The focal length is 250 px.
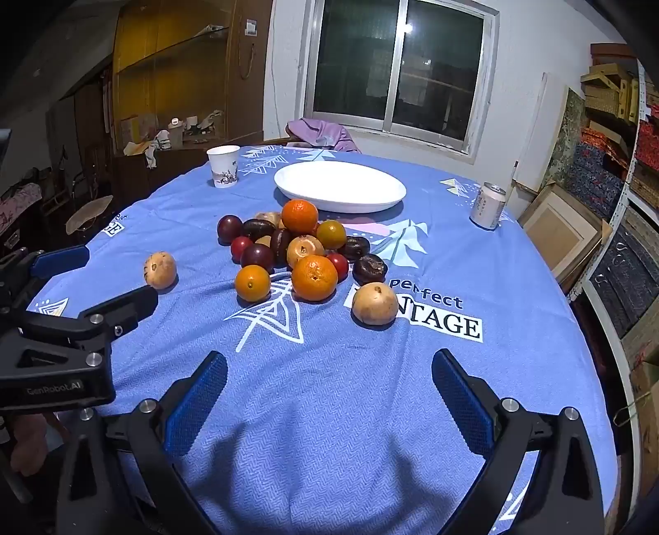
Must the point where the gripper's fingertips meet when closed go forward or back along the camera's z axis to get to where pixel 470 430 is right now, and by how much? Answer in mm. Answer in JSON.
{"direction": "back", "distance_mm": 59}

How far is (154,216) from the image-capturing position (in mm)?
379

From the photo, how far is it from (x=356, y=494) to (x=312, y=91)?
74.27 inches

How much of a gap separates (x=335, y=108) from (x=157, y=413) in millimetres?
1829

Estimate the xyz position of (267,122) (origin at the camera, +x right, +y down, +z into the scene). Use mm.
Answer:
(-431, -1069, 1429)

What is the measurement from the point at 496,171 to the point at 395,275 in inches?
59.89

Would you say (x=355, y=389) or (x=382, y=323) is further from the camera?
(x=382, y=323)

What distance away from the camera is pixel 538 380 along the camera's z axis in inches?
7.95

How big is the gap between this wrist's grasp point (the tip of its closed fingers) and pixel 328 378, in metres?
0.087

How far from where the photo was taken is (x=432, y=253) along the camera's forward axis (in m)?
0.365

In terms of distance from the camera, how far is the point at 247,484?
12.7 cm

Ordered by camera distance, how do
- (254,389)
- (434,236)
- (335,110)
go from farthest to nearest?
(335,110) → (434,236) → (254,389)

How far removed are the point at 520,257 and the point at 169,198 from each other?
0.707 m

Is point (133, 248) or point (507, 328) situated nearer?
point (507, 328)

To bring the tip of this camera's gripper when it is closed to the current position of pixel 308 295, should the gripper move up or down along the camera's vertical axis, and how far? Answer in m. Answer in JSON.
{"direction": "up", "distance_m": 0.022}

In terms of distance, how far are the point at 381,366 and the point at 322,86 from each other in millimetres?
1792

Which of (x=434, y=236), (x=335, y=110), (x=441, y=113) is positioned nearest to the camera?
(x=434, y=236)

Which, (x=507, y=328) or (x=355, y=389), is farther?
(x=507, y=328)

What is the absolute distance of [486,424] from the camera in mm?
61

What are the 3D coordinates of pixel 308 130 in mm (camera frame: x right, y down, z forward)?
(-123, -814, 1192)

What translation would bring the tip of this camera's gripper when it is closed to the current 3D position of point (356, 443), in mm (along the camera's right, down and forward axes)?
(18, 86, 33)

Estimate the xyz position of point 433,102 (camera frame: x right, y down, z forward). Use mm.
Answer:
(649, -1138, 1221)

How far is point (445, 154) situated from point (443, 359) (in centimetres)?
160.9

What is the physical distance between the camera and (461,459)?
0.149 metres

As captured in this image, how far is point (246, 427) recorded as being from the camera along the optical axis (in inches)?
6.34

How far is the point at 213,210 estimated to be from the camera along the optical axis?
40.8 cm

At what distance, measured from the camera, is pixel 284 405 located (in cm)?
18.1
